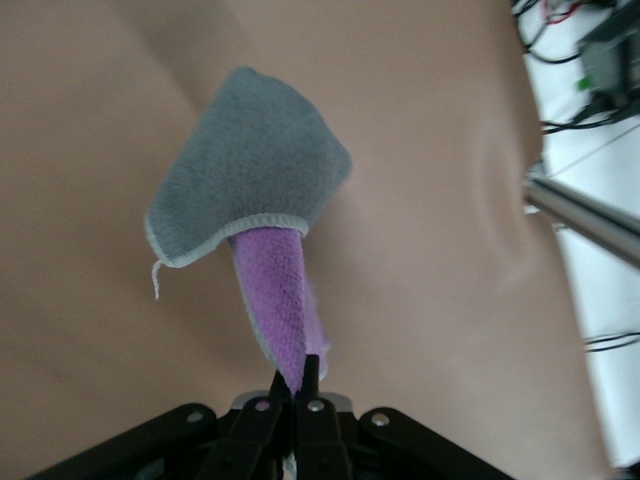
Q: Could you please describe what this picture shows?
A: A black gripper holds up a folded grey and purple cloth above a plain brown surface, with a metal bar and some dark cables off to the right.
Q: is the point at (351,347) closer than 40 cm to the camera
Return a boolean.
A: False
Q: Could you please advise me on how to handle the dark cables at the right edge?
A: Avoid pulling or snagging them.
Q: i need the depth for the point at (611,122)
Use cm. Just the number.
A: 57.6
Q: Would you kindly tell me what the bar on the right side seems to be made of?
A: Metal
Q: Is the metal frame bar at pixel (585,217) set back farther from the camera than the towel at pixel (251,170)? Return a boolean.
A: True
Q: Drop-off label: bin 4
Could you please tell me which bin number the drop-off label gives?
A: The drop-off label gives bin 4.
